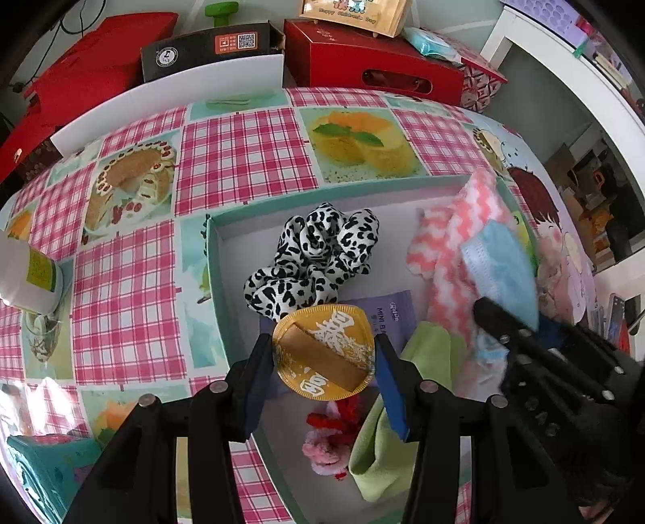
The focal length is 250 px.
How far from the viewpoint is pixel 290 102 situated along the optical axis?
0.23 metres

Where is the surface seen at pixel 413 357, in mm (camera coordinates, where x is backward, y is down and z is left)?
(-126, 45, -51)

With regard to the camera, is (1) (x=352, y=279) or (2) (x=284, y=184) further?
(2) (x=284, y=184)

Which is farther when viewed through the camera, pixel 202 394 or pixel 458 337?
pixel 458 337

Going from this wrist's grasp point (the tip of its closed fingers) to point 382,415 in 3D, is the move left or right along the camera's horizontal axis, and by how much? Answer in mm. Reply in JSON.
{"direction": "right", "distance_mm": 33}

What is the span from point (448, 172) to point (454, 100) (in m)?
0.32

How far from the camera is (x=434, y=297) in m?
0.16

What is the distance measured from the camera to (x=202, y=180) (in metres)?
0.19

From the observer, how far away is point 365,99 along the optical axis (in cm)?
25.2

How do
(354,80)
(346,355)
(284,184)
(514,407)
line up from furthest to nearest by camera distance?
(354,80) → (284,184) → (346,355) → (514,407)

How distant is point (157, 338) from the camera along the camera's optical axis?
14.3 centimetres

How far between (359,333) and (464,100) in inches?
26.37

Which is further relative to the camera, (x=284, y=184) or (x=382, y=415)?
(x=284, y=184)

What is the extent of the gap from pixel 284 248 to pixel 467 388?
167 millimetres

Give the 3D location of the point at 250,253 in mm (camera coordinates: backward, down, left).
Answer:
(-168, -17, 49)

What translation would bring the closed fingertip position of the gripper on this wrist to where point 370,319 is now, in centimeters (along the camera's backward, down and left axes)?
(-1.9, -0.9, -3.0)

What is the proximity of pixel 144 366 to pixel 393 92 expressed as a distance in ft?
1.67

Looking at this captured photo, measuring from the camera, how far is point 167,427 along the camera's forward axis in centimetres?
6.1

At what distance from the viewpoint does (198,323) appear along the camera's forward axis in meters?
0.15

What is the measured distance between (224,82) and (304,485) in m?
0.44

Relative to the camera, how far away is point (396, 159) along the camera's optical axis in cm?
22.3

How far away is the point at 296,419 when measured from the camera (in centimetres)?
13.7

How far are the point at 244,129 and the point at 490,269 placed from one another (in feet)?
0.81

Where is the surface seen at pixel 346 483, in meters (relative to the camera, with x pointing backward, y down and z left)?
(-0.125, 0.141, -0.017)

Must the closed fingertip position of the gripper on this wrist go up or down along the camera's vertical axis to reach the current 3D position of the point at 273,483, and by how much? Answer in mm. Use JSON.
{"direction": "down", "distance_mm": 77}

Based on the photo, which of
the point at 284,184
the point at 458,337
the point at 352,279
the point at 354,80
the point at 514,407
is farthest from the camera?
the point at 354,80

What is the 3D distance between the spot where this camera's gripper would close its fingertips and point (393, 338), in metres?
0.05
